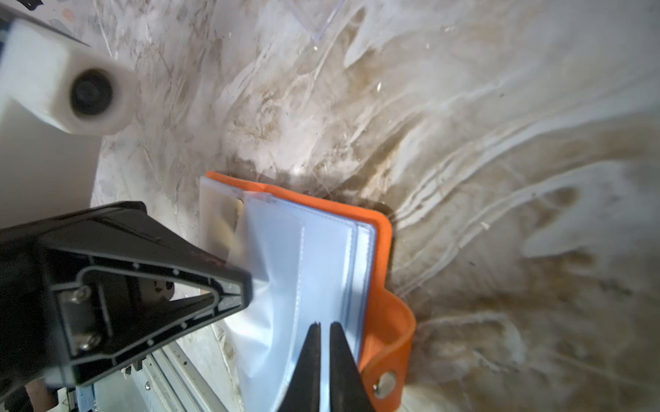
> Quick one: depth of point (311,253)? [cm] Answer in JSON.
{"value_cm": 11.4}
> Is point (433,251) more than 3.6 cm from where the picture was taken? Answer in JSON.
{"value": true}
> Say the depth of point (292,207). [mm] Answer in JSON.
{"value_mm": 121}
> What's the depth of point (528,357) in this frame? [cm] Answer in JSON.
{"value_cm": 7.2}
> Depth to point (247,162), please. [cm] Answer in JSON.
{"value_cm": 14.8}
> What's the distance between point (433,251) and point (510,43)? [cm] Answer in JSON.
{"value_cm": 6.6}
